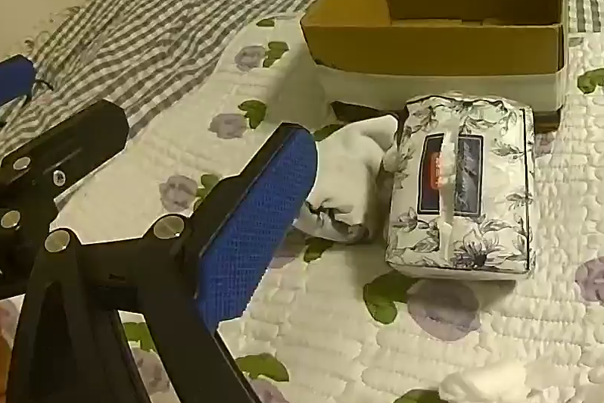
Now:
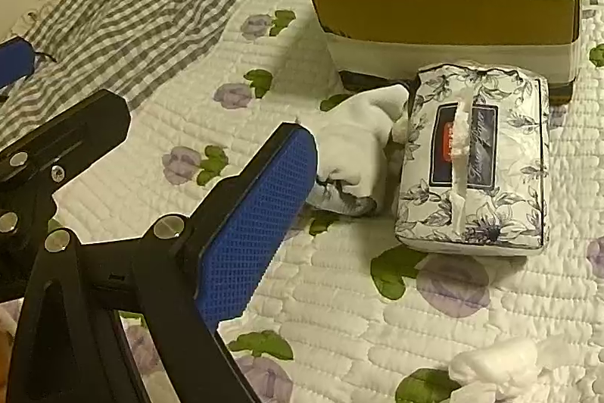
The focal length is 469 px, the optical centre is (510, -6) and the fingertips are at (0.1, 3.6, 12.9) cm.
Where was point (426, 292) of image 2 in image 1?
[417, 316]
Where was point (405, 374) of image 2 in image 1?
[397, 395]
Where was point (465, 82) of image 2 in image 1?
[451, 113]
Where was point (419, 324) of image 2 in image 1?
[411, 347]
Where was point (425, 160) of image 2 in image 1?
[413, 189]
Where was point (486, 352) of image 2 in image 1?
[476, 373]
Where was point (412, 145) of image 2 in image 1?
[400, 174]
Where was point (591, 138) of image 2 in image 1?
[579, 164]
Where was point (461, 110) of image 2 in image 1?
[447, 140]
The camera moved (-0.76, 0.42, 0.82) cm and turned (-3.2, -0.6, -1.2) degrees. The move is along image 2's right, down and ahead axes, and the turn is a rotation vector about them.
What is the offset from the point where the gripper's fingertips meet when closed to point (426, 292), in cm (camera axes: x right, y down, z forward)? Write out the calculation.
Same point in image 1: (417, 316)
Lens distortion: too large to triangulate
Estimated depth ≈ 23.4 cm
Right of the camera ≈ -5.0 cm
Down from the camera ≈ 17.7 cm
From the fingertips = (right, down, depth) - fingertips = (-5.0, 17.7, 23.4) - (0.1, 3.6, 12.9) = (-5.1, 14.1, 10.5) cm
Between the fingers? no
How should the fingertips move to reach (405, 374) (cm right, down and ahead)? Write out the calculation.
Same point in image 1: (397, 395)
Lens distortion: too large to triangulate
Estimated depth ≈ 18.1 cm
Right of the camera ≈ -5.5 cm
Down from the camera ≈ 20.0 cm
From the fingertips = (right, down, depth) - fingertips = (-5.5, 20.0, 18.1) - (0.1, 3.6, 12.9) = (-5.6, 16.4, 5.2) cm
Between the fingers? no
